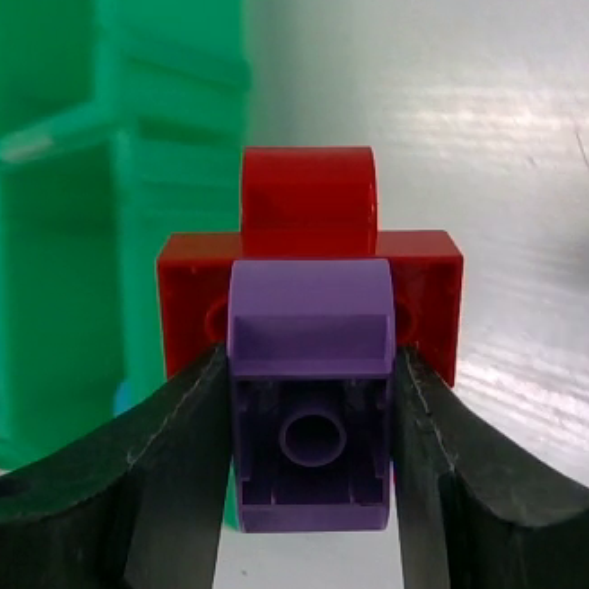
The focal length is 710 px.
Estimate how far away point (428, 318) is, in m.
0.160
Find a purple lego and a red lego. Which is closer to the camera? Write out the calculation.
Purple lego: at (311, 338), depth ~ 13.4 cm
Red lego: at (307, 198), depth ~ 16.3 cm
Depths: 13.4 < 16.3
Closer: purple lego
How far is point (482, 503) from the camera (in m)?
0.067
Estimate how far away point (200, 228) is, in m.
0.300
